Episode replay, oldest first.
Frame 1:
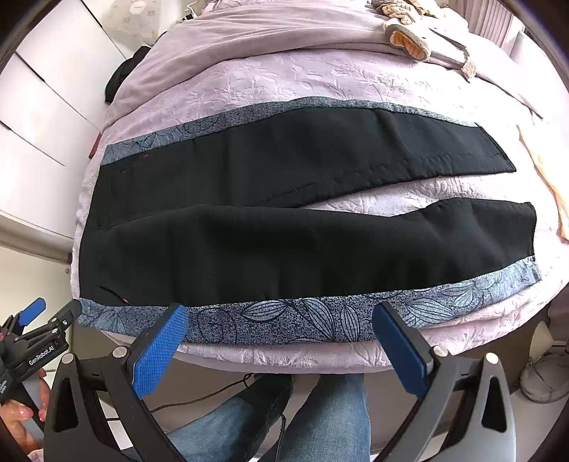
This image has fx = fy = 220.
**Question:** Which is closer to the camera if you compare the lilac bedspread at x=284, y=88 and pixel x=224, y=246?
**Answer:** Pixel x=224, y=246.

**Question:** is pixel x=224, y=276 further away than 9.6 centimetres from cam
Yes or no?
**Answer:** Yes

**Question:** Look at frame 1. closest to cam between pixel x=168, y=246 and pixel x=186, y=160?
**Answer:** That would be pixel x=168, y=246.

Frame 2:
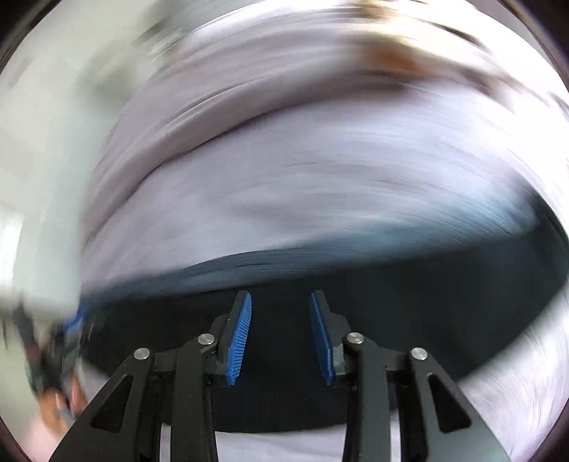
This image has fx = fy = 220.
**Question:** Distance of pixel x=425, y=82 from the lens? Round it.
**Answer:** The depth is 18 centimetres.

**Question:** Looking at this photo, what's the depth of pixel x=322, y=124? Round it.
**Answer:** 20 centimetres or so.

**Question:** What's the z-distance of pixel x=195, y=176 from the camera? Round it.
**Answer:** About 24 centimetres from the camera.

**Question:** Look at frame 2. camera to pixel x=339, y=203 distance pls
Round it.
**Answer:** Approximately 17 centimetres.

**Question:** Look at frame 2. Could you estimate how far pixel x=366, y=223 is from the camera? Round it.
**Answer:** Around 16 centimetres.

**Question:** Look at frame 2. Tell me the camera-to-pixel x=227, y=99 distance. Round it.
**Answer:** Pixel x=227, y=99 sits about 22 centimetres away.

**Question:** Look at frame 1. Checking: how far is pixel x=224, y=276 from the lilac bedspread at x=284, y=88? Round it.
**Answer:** Looks like 34 centimetres.

